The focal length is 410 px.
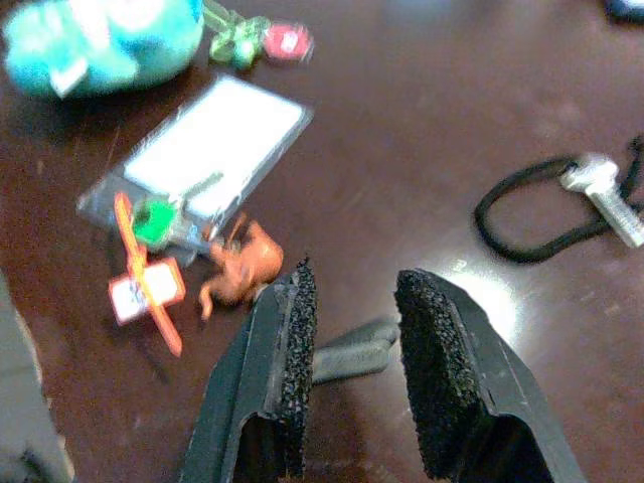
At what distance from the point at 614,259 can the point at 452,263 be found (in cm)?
6.4

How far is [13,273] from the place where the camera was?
0.15 m

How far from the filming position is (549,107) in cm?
20.4

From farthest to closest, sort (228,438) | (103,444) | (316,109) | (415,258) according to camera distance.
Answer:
(316,109) → (415,258) → (103,444) → (228,438)

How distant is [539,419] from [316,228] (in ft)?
0.36

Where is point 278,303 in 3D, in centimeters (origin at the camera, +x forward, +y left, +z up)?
(8.6, 0.9, -1.4)

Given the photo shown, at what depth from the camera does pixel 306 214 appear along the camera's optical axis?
0.555ft

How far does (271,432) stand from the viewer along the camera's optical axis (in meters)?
0.07

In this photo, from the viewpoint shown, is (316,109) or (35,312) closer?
(35,312)

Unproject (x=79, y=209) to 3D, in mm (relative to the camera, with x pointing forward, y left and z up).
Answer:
(167, 100, 10)

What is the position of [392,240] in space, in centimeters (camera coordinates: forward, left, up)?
(16.2, -2.8, -0.2)

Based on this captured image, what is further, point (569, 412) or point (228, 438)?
point (569, 412)

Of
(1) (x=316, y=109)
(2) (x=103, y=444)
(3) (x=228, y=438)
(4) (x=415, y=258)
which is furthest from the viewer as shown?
(1) (x=316, y=109)

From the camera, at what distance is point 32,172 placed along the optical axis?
177mm

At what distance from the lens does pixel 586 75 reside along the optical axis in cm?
22.1

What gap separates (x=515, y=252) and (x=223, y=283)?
10.9cm

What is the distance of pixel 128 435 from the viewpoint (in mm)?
122

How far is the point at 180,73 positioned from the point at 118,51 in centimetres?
4.6

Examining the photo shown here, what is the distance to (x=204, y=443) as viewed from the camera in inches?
2.61

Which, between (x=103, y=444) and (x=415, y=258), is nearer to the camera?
(x=103, y=444)

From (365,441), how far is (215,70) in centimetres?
19.4

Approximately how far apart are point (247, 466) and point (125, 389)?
80 mm

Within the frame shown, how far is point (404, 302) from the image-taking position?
0.10 m
